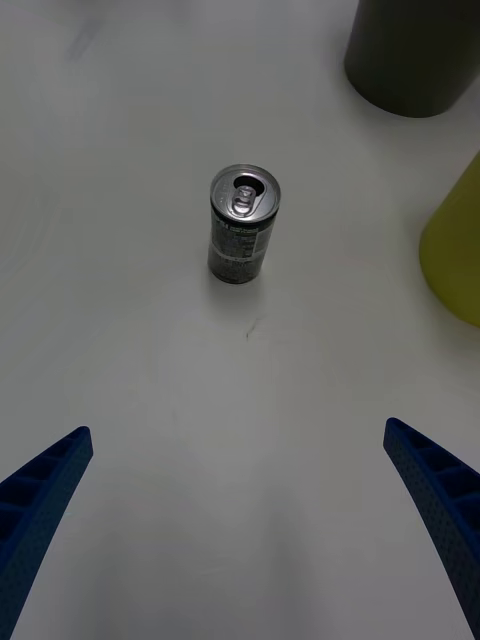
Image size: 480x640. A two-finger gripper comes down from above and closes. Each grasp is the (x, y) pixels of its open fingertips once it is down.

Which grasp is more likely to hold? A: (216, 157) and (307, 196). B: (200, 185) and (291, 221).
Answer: B

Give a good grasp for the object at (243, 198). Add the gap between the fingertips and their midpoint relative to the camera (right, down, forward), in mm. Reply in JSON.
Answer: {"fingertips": [[194, 207], [285, 227]], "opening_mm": 73, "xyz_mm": [4, -84, 311]}

